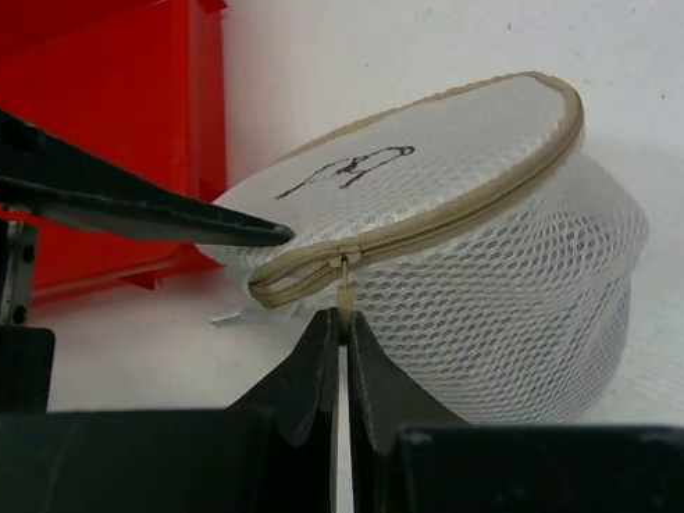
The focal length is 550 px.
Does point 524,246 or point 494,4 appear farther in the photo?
point 494,4

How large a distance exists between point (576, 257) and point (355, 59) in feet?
0.884

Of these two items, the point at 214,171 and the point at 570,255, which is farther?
the point at 214,171

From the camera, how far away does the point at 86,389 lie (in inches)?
15.84

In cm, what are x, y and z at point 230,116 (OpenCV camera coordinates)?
(-8.7, -10.9, 42.3)

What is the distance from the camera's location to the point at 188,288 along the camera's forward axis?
0.395m

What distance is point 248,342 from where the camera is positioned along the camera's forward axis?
0.370m

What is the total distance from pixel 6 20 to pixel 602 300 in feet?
1.774

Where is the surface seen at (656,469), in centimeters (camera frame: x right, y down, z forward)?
(1.8, 1.2, 3.2)

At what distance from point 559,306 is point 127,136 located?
38.5cm

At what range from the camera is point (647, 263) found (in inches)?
11.83

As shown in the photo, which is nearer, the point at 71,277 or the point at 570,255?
the point at 570,255

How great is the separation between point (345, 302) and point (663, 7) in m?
0.320

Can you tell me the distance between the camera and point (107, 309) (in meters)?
0.415

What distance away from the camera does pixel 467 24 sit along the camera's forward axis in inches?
14.73

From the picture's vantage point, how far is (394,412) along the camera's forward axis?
0.079 meters

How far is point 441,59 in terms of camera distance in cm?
37.5
